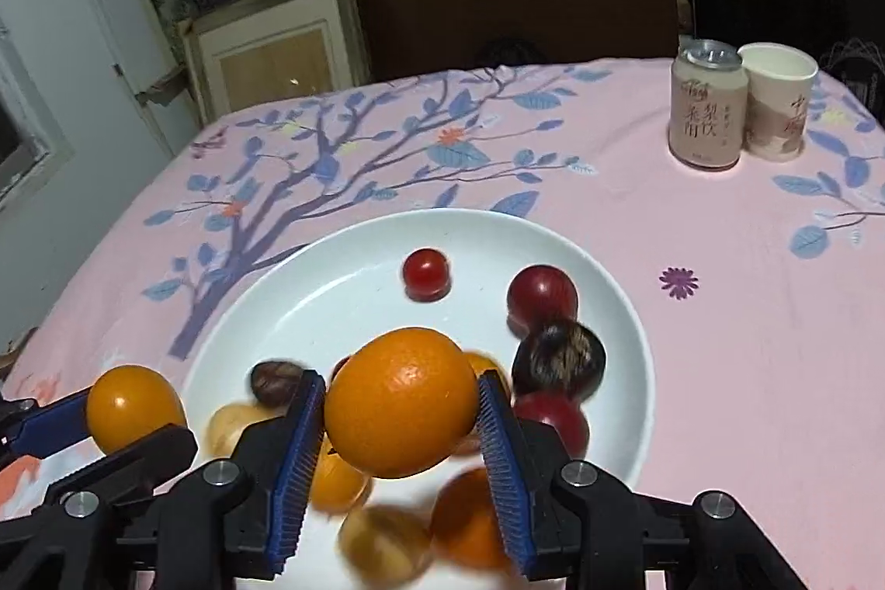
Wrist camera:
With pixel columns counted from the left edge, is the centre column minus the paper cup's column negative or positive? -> Negative.
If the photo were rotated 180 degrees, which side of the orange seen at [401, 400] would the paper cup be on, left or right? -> Left.
